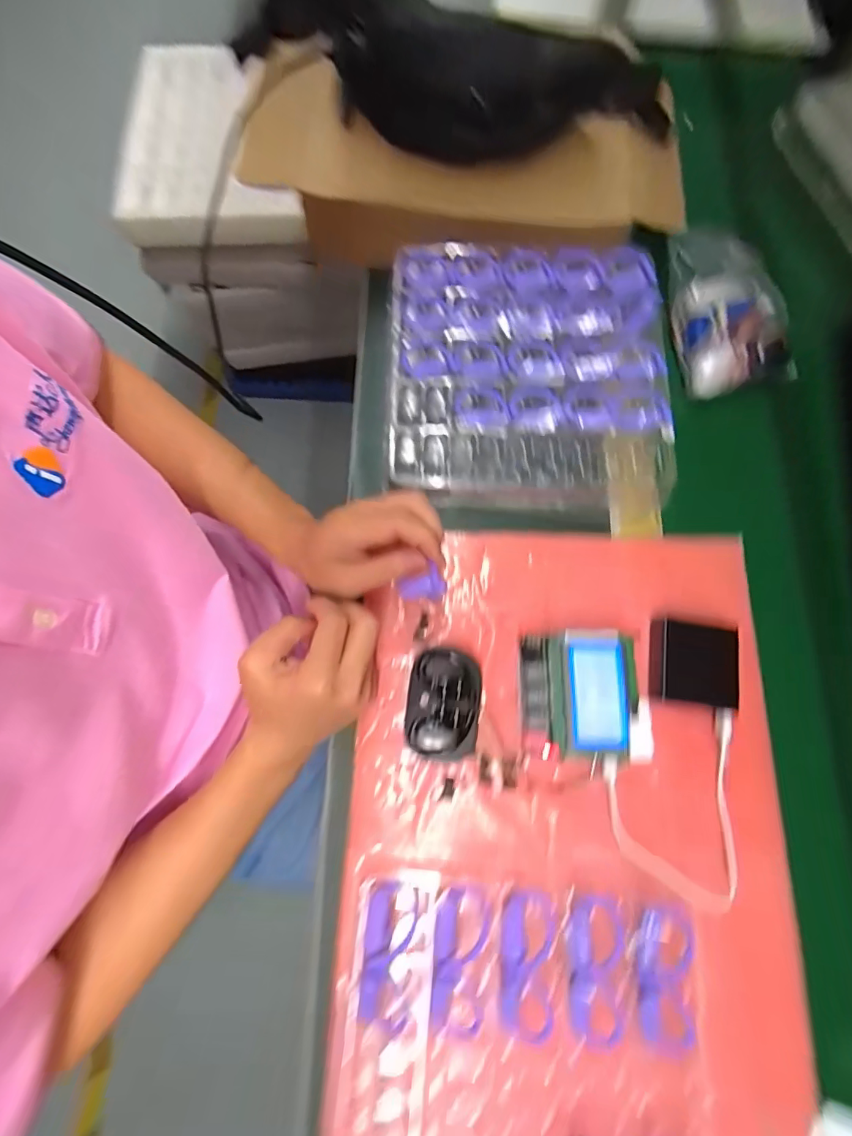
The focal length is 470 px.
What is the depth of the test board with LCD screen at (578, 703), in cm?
38.2
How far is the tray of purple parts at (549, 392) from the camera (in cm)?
44.3
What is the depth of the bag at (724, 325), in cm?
49.9
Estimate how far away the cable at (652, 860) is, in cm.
37.4
